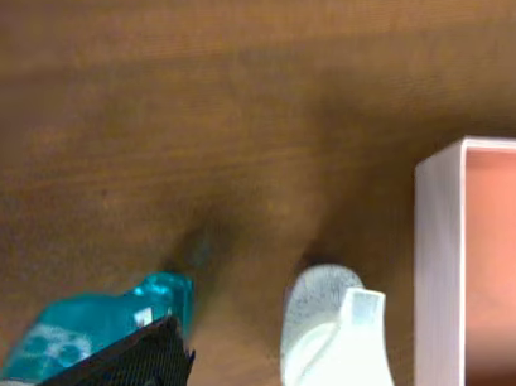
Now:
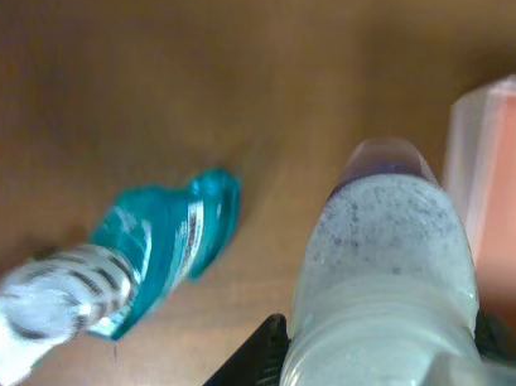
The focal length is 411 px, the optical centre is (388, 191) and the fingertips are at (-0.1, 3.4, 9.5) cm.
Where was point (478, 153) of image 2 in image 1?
[447, 213]
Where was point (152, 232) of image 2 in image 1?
[89, 350]
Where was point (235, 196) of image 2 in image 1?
[186, 295]
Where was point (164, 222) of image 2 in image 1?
[106, 335]
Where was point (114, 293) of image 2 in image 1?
out of view
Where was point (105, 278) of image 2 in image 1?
out of view
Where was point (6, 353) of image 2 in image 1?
out of view
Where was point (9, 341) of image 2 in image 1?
out of view
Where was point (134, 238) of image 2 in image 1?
[64, 362]
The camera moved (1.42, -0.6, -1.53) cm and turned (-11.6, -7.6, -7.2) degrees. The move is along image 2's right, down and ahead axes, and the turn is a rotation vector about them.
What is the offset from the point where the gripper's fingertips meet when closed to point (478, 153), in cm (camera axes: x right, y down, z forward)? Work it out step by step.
Match in image 1: (447, 213)
Lens distortion: small
With the camera's turn undone = (447, 213) rotated by (11.6, 7.6, 7.2) degrees = (507, 140)
Parallax in x = 507 - 478 = 29 px
Pixels from centre = 507 - 388 = 119 px
Depth = (focal length × move right - pixels from centre × move ahead) / parallax = (411 × 1.42 - 119 × (-1.53)) / 29 = (583.62 - (-182.07)) / 29 = 765.69 / 29 = 26.4 cm
Right of the camera = (x - centre x) × depth / focal length = (478 - 388) × 26.4 / 411 = 5.8 cm
Down from the camera = (y - centre y) × depth / focal length = (153 - 191) × 26.4 / 411 = -2.4 cm
Offset = (right, down, depth) - fingertips = (5.8, -2.4, 26.4) - (-0.1, 3.4, 9.5) = (5.9, -5.8, 16.9) cm
Would the fingertips close on that exact spot? no
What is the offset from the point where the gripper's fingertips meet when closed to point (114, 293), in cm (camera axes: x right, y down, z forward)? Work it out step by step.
Match in image 1: out of view, so can't triangulate
Depth by eye ≈ 16.8 cm
Right of the camera = (x - centre x) × depth / focal length = (114 - 388) × 16.8 / 411 = -11.2 cm
Down from the camera = (y - centre y) × depth / focal length = (293 - 191) × 16.8 / 411 = 4.2 cm
Offset = (right, down, depth) - fingertips = (-11.2, 4.2, 16.8) - (-0.1, 3.4, 9.5) = (-11.1, 0.8, 7.3) cm
Would the fingertips close on that exact spot? no
